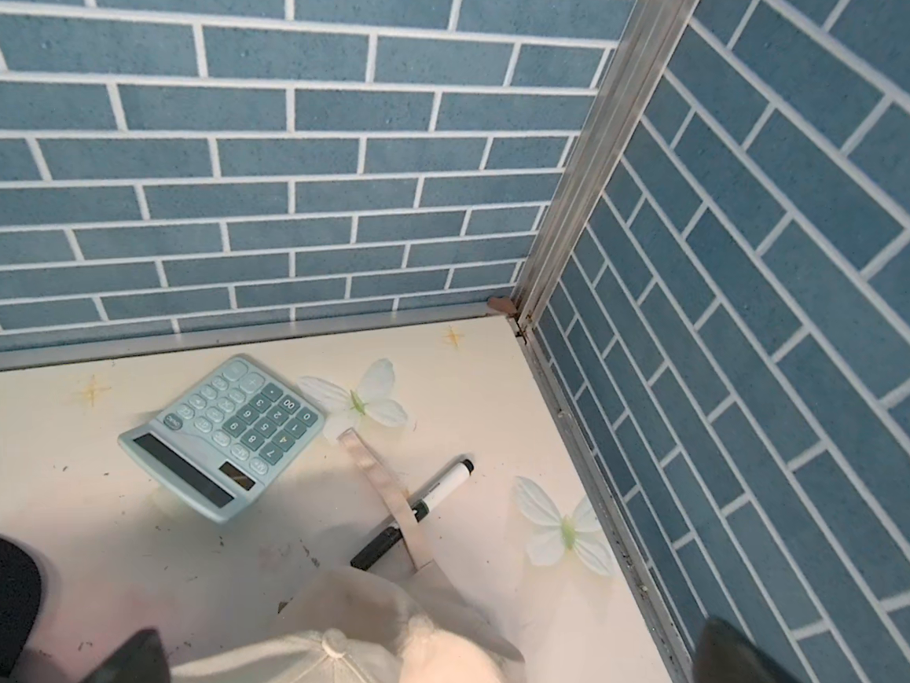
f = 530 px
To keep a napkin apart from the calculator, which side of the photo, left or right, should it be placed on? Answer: right
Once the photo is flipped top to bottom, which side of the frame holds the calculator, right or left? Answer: left
